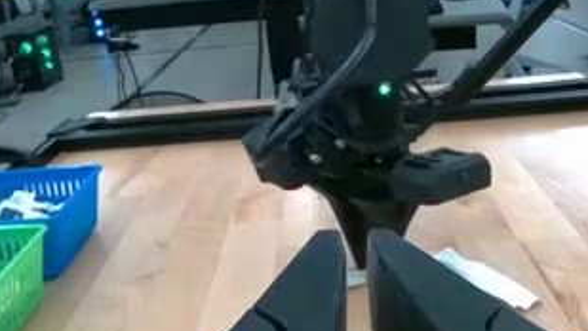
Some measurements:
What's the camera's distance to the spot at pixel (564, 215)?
0.50 m
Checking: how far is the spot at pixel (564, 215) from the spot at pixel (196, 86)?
3.03 m
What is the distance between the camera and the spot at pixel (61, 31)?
5.10 m
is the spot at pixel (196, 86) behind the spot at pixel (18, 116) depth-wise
nope
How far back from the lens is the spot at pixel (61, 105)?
4.32 m
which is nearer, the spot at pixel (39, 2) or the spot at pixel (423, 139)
the spot at pixel (423, 139)
